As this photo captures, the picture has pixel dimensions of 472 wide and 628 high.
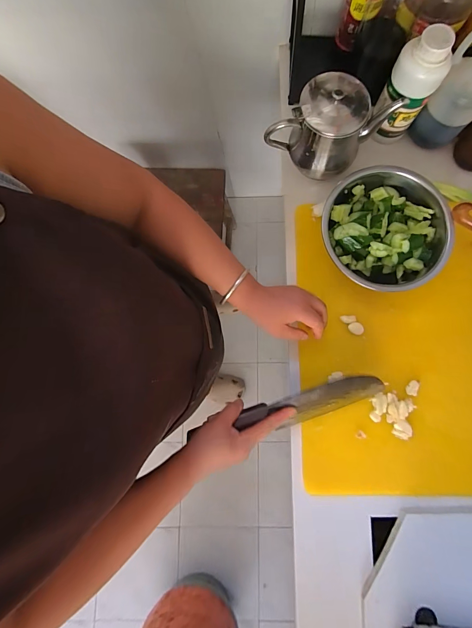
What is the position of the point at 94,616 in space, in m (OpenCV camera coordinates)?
(-0.486, 1.046, 1.386)

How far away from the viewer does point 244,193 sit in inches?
52.30

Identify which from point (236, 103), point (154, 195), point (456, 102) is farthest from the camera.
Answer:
point (236, 103)

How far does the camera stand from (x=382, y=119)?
45.8 centimetres

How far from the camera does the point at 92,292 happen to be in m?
0.248

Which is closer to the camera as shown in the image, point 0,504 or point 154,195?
point 0,504

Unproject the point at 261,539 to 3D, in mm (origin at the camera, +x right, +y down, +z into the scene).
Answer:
(112, 824, 1363)

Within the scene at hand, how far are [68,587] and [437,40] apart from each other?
2.505 feet

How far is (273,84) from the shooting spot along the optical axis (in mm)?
653

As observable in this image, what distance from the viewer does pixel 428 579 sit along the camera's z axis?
53.3cm

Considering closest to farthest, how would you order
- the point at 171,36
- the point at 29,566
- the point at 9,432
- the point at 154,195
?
the point at 9,432, the point at 29,566, the point at 154,195, the point at 171,36

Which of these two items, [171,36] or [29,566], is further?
[171,36]

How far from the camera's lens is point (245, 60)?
0.618 metres

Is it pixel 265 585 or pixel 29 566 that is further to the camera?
pixel 265 585

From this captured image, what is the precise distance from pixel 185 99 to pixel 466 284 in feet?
2.451

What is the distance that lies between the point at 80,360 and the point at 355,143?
467 millimetres

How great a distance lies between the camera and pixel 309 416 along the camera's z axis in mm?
530

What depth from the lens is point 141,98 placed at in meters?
0.734

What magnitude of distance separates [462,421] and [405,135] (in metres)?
0.501

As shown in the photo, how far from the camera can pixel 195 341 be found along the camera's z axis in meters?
0.457

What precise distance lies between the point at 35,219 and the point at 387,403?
0.525 m

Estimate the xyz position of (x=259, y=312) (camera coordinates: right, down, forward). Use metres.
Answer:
(0.036, -0.008, 0.461)

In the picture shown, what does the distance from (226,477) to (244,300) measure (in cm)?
108.8
